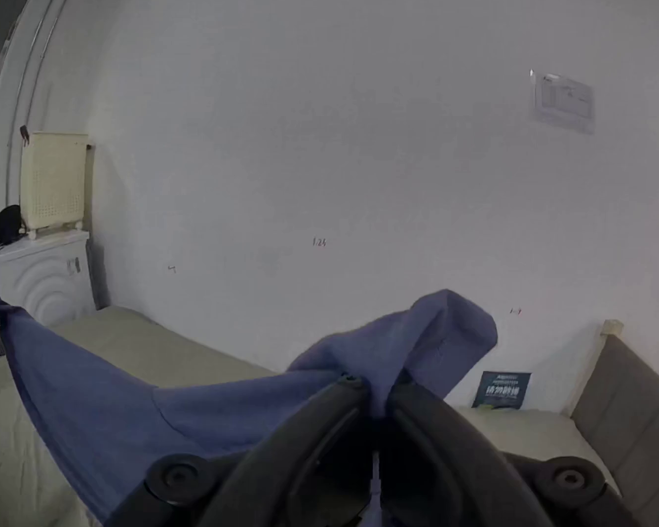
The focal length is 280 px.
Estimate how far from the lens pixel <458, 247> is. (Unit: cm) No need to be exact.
71 cm
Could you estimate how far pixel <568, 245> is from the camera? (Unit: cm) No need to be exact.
60 cm
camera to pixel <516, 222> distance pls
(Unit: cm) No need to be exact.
64 cm
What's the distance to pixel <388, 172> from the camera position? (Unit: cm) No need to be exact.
72 cm
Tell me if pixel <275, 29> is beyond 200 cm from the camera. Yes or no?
No
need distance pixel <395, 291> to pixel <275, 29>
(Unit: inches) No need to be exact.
37 in
